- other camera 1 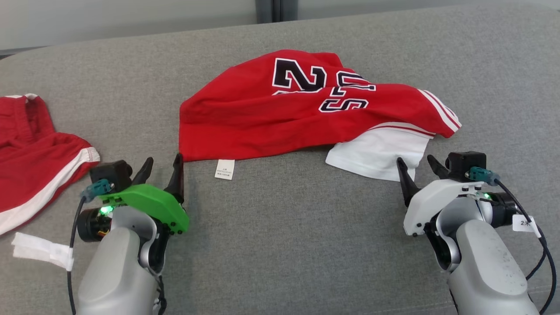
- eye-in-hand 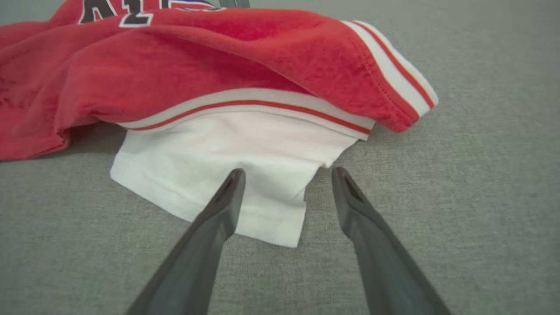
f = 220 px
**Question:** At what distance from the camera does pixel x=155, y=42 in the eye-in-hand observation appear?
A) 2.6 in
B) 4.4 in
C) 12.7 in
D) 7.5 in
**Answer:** B)

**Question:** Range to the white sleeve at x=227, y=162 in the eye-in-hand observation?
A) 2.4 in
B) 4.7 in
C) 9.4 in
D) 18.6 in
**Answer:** B)

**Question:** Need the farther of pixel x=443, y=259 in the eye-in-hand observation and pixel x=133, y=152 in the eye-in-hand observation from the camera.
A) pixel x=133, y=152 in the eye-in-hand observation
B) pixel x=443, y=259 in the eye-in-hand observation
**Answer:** A)

